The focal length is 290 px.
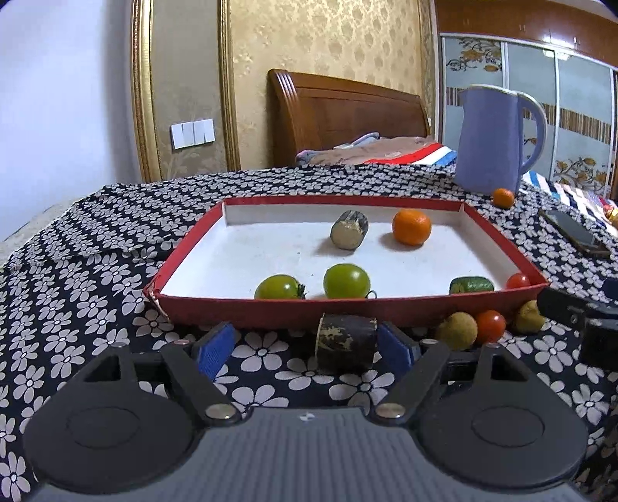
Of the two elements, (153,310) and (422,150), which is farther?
(422,150)

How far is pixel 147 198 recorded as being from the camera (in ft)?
1.721

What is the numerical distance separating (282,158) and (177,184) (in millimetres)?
763

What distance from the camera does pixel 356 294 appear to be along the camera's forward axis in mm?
207

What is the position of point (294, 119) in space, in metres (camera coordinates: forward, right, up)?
(1.193, -0.052, 0.613)

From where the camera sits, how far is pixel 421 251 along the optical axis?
29.2 centimetres

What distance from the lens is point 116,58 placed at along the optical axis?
2.191 feet

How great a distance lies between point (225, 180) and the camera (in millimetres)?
592

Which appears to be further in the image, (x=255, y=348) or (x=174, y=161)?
(x=174, y=161)

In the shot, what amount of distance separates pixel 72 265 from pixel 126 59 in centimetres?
84.8

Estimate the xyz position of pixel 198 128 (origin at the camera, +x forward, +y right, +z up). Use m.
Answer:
(0.950, -0.400, 0.477)

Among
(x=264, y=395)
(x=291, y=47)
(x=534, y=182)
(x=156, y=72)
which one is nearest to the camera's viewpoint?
(x=264, y=395)

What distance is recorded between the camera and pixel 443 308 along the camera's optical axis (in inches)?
7.18

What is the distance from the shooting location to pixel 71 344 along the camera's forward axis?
173 millimetres

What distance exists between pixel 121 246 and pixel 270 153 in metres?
1.080

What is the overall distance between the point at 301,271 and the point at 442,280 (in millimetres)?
132

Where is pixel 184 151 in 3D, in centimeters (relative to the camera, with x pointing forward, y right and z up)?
(94.0, -44.5, 38.4)

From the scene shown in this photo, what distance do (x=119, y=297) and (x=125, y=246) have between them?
0.129 m

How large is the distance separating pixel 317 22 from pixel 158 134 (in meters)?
1.110

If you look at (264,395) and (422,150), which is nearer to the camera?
(264,395)

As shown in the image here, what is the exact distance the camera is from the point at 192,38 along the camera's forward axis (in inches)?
30.87

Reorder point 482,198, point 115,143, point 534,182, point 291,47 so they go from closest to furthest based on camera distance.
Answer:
point 482,198, point 115,143, point 291,47, point 534,182

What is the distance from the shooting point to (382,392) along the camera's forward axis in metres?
0.147
